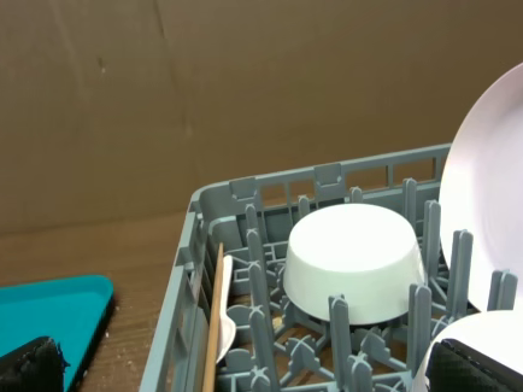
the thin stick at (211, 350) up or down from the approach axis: down
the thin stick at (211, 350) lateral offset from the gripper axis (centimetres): left by 2.6
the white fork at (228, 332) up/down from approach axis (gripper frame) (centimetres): down by 15.0
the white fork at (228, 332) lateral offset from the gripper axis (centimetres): left by 1.5
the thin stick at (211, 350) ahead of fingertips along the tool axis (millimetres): 156
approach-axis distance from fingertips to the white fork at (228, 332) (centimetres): 18.1
